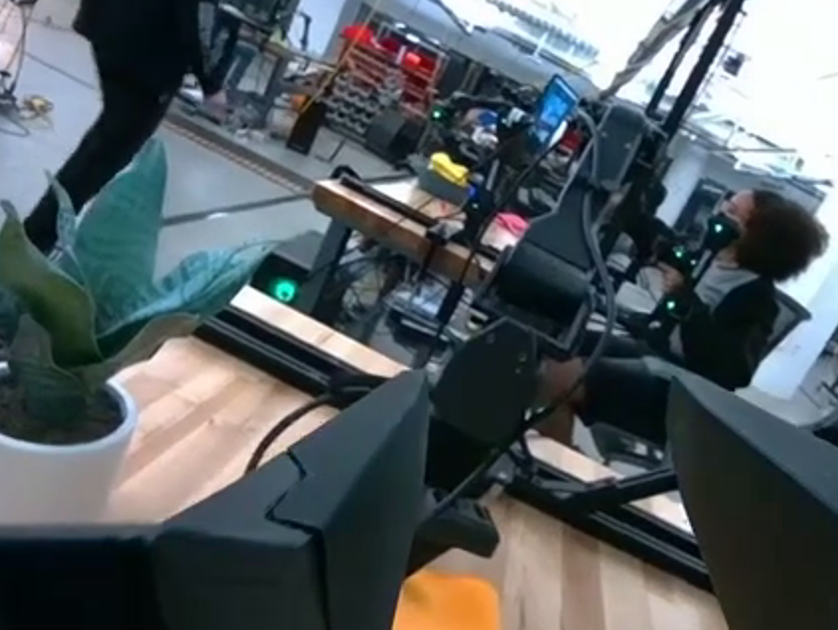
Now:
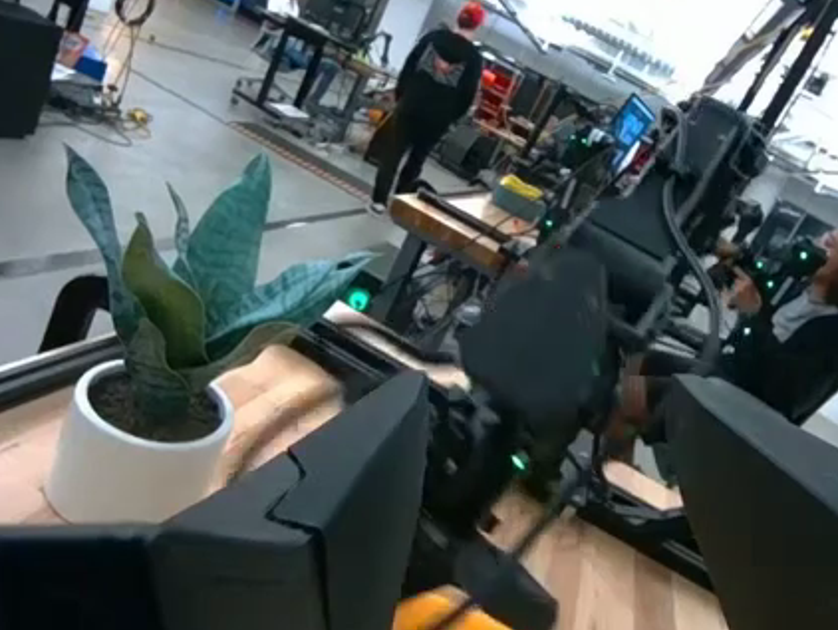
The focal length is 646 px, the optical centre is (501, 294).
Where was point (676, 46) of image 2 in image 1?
[599, 27]
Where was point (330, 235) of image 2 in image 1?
[253, 225]
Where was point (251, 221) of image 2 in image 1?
[146, 210]
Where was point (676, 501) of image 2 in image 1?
[604, 473]
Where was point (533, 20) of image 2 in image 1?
[456, 2]
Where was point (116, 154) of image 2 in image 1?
[10, 144]
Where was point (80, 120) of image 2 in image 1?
out of view
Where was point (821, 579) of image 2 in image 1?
on the gripper
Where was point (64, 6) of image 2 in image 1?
out of view
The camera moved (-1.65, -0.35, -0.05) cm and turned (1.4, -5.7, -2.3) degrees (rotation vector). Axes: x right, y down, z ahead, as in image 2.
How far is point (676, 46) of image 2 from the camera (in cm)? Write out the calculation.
Same point in image 1: (599, 27)
Lens distortion: small
Without the rotation = (599, 27) rotated by (-1.4, 5.7, 2.3) degrees = (675, 45)
Disparity in x = 675 - 676 = -1 px, too small to triangulate
Depth by eye: about 453.7 cm
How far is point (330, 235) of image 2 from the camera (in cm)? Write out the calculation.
Same point in image 1: (253, 225)
Lens distortion: small
Without the rotation = (253, 225) rotated by (-1.4, 5.7, 2.3) degrees = (327, 235)
Disparity in x = 327 - 330 = -3 px, too small to triangulate
Depth by eye: about 387.8 cm
